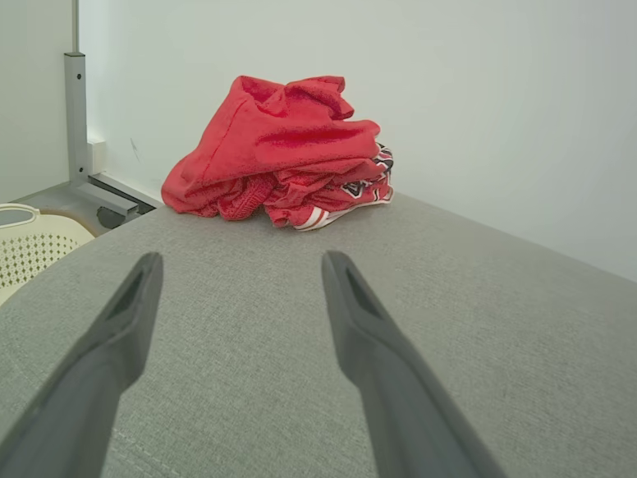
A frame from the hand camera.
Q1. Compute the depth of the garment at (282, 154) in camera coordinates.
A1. About 0.361 m.

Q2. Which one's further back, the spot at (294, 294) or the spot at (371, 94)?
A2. It's the spot at (371, 94).

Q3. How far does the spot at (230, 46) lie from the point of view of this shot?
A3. Around 0.804 m.

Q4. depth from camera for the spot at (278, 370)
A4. The spot at (278, 370) sits about 0.264 m away.

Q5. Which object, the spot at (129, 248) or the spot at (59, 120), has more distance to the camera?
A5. The spot at (59, 120) is further away.

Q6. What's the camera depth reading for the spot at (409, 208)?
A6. Its depth is about 0.541 m.

